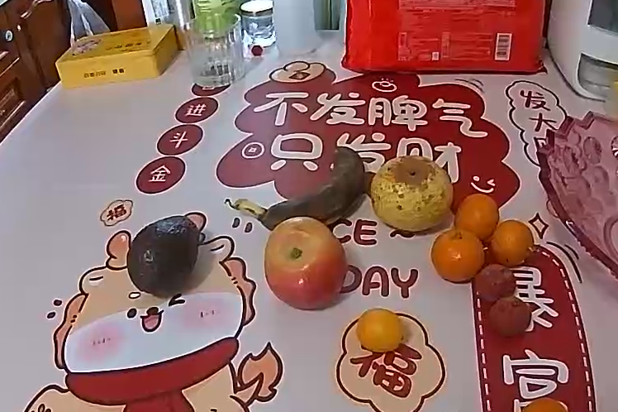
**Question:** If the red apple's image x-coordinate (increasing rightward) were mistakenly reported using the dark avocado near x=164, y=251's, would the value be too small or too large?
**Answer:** Too small.

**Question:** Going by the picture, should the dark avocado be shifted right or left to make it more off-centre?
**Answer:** Left.

